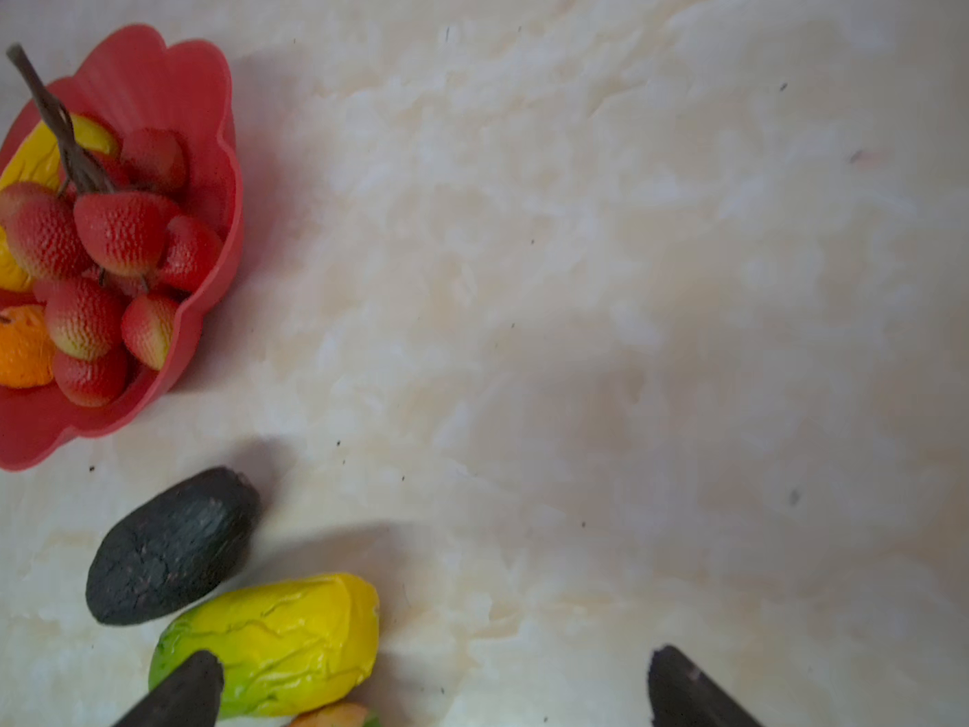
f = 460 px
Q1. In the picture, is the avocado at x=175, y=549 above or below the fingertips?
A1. above

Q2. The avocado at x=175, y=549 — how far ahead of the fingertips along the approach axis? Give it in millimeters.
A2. 98 mm

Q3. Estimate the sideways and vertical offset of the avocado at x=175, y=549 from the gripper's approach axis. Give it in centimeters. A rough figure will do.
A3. left: 11 cm, down: 6 cm

